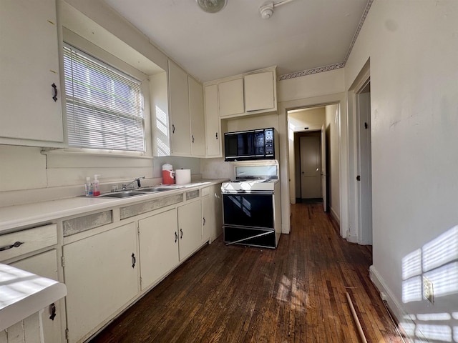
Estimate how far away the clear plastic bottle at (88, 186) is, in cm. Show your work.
Edges: (88, 177), (89, 196)
True size ≈ 17.3 cm
Size in pixels = √((89 − 88)² + (196 − 177)²) = 19 px
Focal length ≈ 190 px
Distance = focal length × true size ÷ size in pixels = 190 × 17.3 ÷ 19 = 173.0 cm
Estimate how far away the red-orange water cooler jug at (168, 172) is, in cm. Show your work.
Edges: (167, 163), (168, 184)
True size ≈ 29.6 cm
Size in pixels = √((168 − 167)² + (184 − 163)²) = 21 px
Distance = focal length × true size ÷ size in pixels = 190 × 29.6 ÷ 21 = 267.8 cm
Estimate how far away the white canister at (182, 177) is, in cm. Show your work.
Edges: (174, 176), (191, 176)
True size ≈ 22.8 cm
Size in pixels = 191 − 174 = 17 px
Distance = focal length × true size ÷ size in pixels = 190 × 22.8 ÷ 17 = 254.8 cm
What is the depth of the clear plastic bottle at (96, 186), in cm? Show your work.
Edges: (95, 174), (96, 196)
True size ≈ 19.7 cm
Size in pixels = √((96 − 95)² + (196 − 174)²) = 22 px
Distance = focal length × true size ÷ size in pixels = 190 × 19.7 ÷ 22 = 170.1 cm
